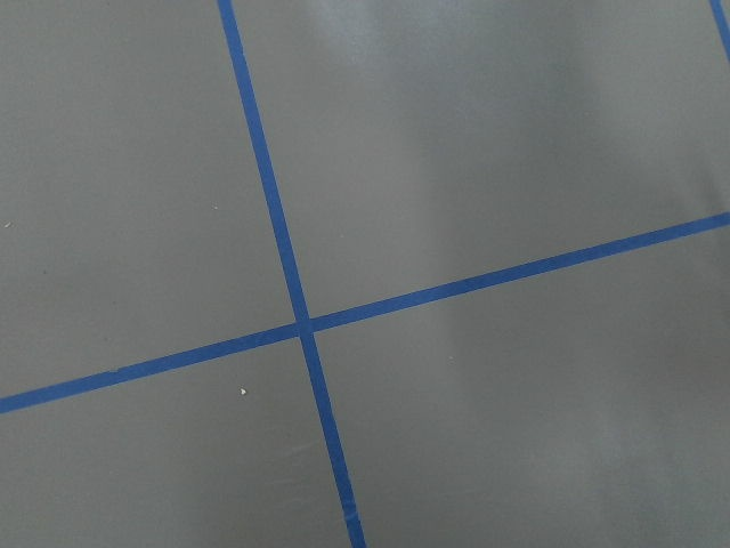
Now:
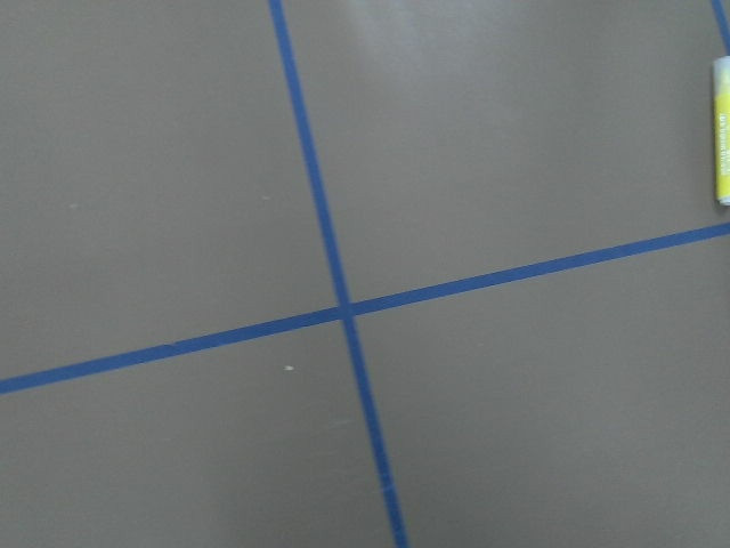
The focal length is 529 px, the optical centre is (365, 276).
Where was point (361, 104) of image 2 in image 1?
[314, 101]
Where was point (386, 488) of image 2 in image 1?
[352, 516]
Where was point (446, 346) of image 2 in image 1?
[414, 361]
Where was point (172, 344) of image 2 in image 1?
[115, 370]
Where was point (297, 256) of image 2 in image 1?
[249, 269]
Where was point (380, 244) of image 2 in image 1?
[339, 254]
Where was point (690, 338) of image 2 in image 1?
[677, 343]
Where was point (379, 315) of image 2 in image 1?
[340, 330]
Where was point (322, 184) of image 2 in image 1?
[274, 190]
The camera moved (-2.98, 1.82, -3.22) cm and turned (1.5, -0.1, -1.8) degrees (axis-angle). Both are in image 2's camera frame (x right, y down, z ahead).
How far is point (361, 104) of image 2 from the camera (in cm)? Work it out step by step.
Same point in image 1: (314, 101)
Lens distortion: small
Without the rotation = (314, 101) rotated by (-1.5, 0.1, 1.8) degrees = (321, 115)
Shift in x = 321 − 361 = -40 px
Pixels from centre = 321 − 365 = -44 px
Depth = (focal length × move right − pixels from centre × move ahead) / shift = (529 × (-2.98) − (-44) × (-3.22)) / (-40) = (-1576.42 − 141.68) / (-40) = -1718.1 / (-40) = 43.0 cm
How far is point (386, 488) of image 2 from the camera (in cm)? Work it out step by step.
Same point in image 1: (352, 516)
Lens distortion: small
Without the rotation = (352, 516) rotated by (-1.5, 0.1, 1.8) degrees = (345, 532)
Shift in y = 532 − 488 = 44 px
Pixels from centre = 532 − 276 = 256 px
Depth = (focal length × move down − pixels from centre × move ahead) / shift = (529 × 1.82 − 256 × (-3.22)) / 44 = (962.78 − (-824.32)) / 44 = 1787.1 / 44 = 40.6 cm
